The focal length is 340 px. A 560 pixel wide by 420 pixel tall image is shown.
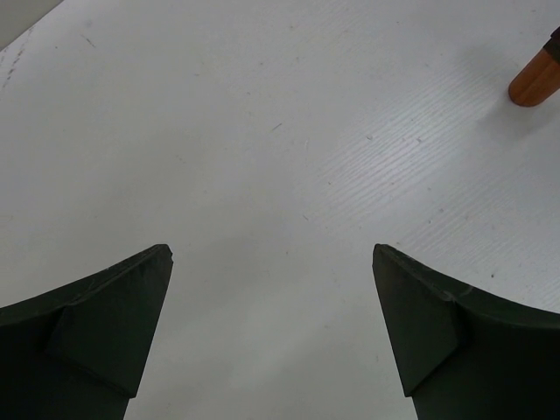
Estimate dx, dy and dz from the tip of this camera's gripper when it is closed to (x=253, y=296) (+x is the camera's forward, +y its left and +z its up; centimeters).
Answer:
(14.3, 1.9, -5.3)

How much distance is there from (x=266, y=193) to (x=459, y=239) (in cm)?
16.3

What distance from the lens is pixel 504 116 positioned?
278 mm

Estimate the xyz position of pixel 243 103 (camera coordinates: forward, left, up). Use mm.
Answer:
(319, 36, 104)

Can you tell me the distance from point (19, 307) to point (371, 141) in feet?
0.879

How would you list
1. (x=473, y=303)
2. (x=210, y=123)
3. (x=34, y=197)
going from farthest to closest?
(x=34, y=197), (x=210, y=123), (x=473, y=303)

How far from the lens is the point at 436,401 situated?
0.296 feet

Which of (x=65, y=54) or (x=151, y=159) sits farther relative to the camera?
(x=65, y=54)

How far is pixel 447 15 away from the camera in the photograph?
298mm

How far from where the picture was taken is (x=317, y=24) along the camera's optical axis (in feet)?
1.041

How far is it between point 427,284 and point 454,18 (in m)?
0.298

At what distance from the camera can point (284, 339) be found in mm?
283

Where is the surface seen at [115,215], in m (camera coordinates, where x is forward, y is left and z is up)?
(0.325, 0.159, -0.001)

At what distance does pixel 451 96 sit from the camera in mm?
288

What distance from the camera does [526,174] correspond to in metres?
0.270

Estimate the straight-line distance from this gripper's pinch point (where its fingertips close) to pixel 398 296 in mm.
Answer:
57

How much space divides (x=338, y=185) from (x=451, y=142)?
10.0cm

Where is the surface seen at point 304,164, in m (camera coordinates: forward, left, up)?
(0.301, -0.019, 0.045)

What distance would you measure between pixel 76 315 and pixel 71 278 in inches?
11.26

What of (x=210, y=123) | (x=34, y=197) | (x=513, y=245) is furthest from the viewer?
(x=34, y=197)

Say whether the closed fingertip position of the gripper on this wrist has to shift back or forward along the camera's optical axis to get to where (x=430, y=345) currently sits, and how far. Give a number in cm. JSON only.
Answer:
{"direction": "back", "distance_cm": 5.6}

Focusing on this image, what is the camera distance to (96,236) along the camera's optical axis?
0.326 metres

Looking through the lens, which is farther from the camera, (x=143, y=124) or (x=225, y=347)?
(x=143, y=124)

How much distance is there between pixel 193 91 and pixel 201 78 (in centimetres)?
1.5

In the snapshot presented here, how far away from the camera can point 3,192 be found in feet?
1.153

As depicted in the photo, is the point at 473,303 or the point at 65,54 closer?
the point at 473,303

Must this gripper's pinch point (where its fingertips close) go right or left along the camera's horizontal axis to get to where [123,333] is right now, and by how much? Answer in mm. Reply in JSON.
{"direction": "left", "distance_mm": 45}
